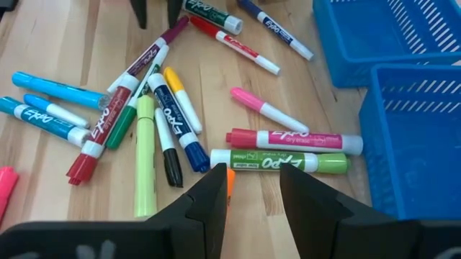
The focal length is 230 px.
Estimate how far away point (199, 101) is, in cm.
25.1
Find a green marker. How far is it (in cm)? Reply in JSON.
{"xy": [261, 160], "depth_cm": 20.3}
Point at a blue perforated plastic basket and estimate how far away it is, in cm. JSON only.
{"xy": [375, 32], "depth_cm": 27.4}
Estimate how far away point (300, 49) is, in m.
0.265
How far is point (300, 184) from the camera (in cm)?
8.1
